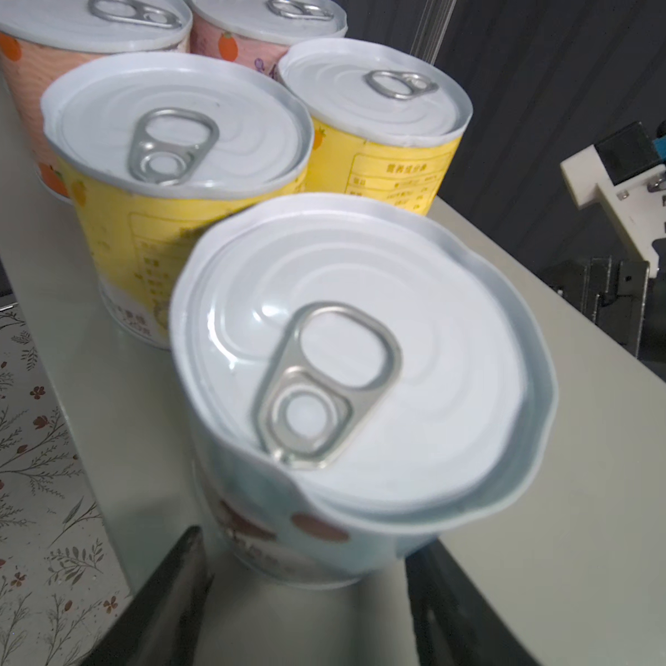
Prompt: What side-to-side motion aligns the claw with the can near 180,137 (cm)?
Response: left by 3.3

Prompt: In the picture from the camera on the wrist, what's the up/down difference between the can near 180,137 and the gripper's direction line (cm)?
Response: up by 8.7

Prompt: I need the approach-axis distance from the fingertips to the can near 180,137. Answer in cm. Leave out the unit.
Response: 5.5

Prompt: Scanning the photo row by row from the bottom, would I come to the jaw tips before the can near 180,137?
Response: yes

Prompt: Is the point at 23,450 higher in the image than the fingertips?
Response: yes

